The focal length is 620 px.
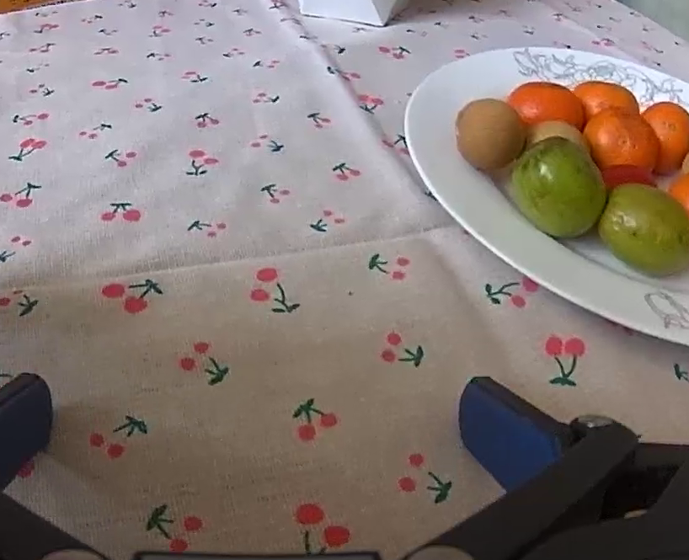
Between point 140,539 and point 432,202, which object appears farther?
point 432,202

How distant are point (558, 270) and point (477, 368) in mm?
41

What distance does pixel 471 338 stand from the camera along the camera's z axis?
17.8cm

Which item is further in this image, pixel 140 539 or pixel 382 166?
pixel 382 166

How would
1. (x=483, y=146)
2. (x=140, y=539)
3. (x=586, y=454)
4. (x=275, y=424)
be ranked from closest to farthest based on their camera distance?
1. (x=586, y=454)
2. (x=140, y=539)
3. (x=275, y=424)
4. (x=483, y=146)

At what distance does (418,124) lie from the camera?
0.777 ft

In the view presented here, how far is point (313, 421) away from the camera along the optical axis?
15.5 cm

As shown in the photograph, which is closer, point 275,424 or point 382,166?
point 275,424

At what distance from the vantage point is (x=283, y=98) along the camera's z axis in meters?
0.277

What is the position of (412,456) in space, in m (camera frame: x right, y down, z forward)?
(0.017, 0.043, 0.150)

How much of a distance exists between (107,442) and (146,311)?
0.045 meters

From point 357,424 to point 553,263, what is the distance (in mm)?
80

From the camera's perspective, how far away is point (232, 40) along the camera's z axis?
331mm

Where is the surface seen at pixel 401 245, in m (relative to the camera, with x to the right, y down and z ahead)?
(0.019, -0.011, 0.205)

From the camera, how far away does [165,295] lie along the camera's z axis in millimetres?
181

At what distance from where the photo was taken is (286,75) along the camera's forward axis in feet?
0.957

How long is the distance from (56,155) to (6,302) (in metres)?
0.086

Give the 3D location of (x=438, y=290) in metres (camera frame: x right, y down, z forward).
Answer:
(0.029, 0.004, 0.192)

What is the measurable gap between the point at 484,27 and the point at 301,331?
0.938ft

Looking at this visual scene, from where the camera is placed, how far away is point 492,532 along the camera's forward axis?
0.066m

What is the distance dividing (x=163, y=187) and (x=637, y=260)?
16.7 centimetres

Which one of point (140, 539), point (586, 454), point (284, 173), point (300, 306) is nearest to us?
point (586, 454)

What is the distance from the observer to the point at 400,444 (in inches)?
5.98
